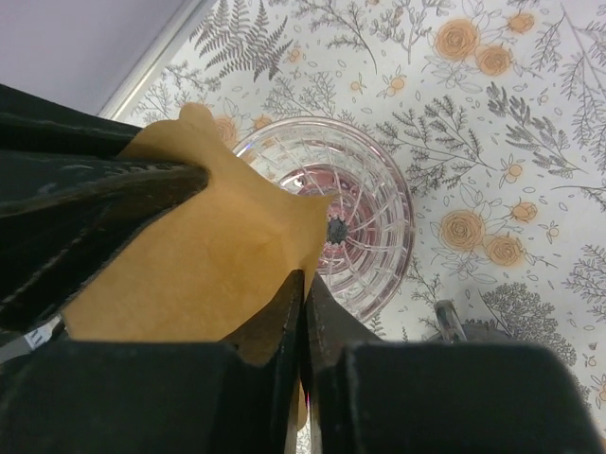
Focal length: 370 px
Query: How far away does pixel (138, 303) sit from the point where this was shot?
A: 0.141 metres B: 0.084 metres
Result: A
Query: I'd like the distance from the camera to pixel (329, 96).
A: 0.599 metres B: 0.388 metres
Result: B
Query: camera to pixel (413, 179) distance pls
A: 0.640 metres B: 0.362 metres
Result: B
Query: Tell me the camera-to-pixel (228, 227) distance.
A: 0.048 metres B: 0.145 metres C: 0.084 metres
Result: B
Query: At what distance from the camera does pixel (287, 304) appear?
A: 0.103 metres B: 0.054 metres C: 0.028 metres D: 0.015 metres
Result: A
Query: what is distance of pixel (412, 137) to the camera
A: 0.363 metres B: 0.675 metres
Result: A
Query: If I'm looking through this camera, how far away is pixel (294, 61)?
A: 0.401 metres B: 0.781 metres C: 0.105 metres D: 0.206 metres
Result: A
